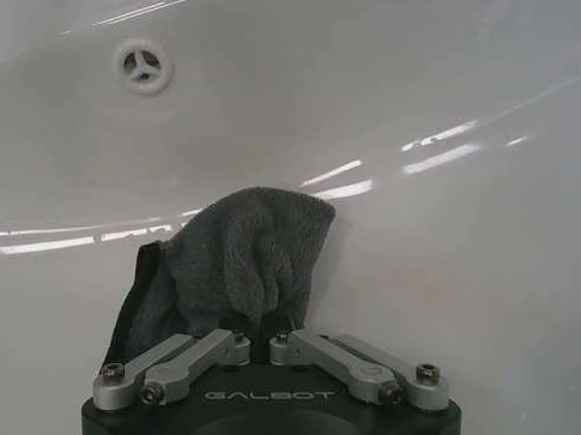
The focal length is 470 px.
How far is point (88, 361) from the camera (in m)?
0.258
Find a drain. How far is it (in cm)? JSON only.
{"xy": [144, 66], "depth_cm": 21.8}
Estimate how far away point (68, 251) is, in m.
0.280
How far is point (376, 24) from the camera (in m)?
0.201
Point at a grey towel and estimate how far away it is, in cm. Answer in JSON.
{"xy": [242, 258], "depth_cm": 18.5}
